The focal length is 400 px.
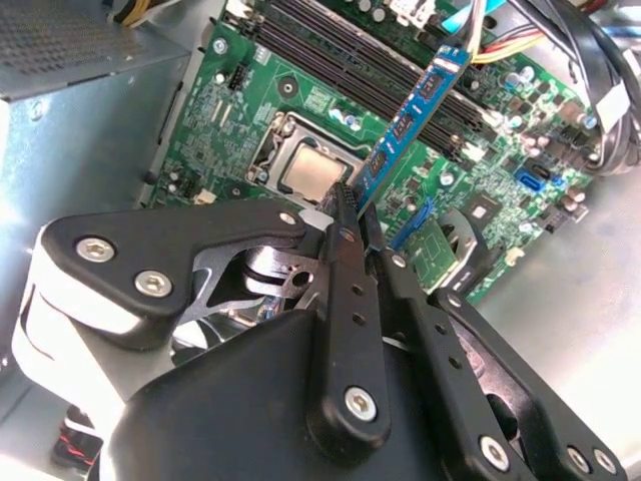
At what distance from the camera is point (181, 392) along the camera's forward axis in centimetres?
6.1

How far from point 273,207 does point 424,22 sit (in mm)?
136

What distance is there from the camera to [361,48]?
212 millimetres

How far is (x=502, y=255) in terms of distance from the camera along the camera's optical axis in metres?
0.277

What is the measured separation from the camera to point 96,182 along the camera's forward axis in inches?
7.33

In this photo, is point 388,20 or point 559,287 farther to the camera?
point 559,287

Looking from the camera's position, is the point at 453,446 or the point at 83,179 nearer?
the point at 453,446

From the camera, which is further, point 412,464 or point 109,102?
point 109,102

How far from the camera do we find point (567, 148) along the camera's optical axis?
218 millimetres

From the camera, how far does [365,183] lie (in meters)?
0.166

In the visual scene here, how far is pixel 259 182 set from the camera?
0.841 ft

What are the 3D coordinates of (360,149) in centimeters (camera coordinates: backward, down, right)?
(-24.4, -5.4, 2.5)

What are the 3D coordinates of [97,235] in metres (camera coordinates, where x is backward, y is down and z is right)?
(-0.077, 0.000, -0.043)

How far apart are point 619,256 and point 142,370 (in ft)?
0.804

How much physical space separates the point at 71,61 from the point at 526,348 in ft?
0.907

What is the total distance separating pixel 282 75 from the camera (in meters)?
0.228

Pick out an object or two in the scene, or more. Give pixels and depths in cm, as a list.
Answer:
- ram stick (410,120): 15.2 cm
- motherboard (230,109): 23.8 cm

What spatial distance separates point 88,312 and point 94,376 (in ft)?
0.037
